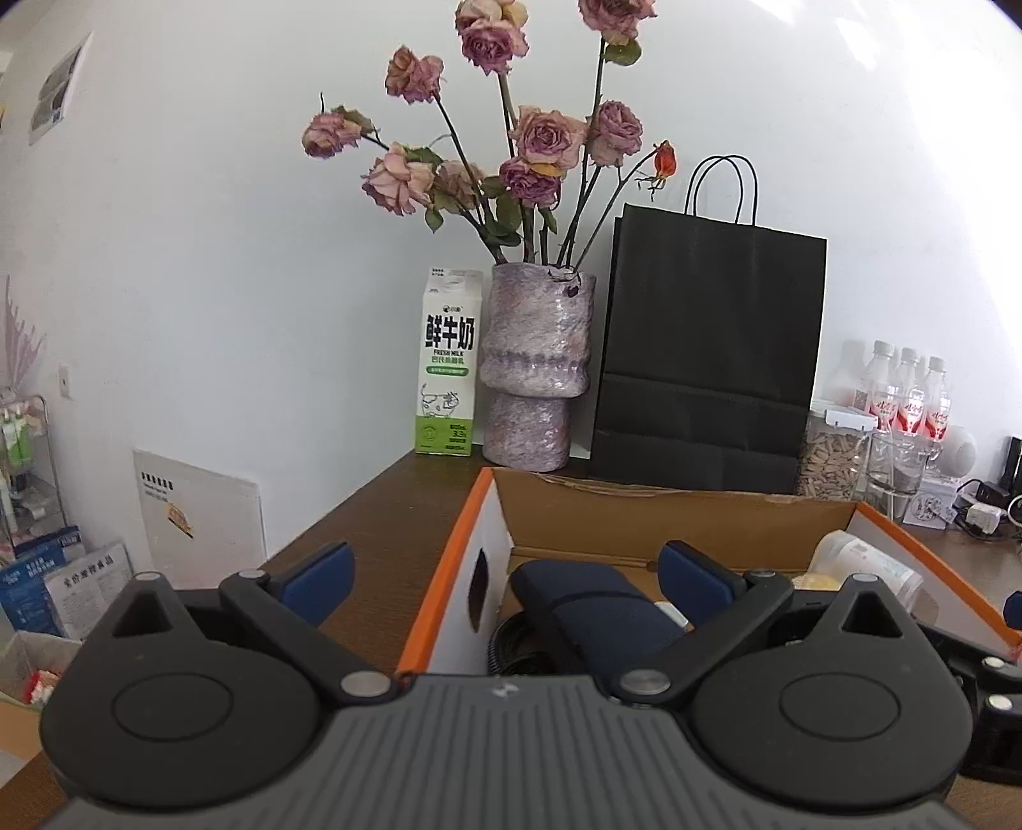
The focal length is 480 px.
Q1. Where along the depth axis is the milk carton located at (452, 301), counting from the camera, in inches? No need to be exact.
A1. Estimated at 22 in.

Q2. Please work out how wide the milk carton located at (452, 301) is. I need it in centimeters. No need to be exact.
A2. I'd say 7 cm.

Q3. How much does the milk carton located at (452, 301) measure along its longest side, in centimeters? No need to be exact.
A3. around 23 cm

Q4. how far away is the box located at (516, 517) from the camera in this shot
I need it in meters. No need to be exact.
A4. 0.36 m or so.

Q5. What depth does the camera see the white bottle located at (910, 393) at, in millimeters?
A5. Roughly 508 mm from the viewpoint.

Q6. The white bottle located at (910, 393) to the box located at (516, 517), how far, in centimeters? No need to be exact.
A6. That's roughly 61 cm.

